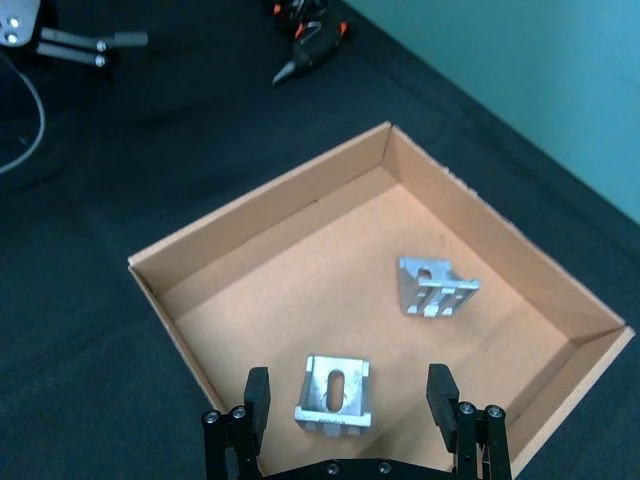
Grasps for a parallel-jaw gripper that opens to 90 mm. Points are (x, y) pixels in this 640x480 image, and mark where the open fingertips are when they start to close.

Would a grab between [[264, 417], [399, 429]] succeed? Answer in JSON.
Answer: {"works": true}

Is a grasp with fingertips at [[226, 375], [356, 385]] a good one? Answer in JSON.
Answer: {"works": false, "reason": "slips"}

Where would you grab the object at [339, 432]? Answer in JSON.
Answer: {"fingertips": [[256, 389], [411, 414]]}

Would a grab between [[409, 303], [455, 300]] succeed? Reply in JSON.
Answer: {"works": false, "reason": "too_narrow"}

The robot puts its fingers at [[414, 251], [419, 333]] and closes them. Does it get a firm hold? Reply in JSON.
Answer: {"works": true}

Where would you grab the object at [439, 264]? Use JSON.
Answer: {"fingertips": [[385, 296], [478, 301]]}

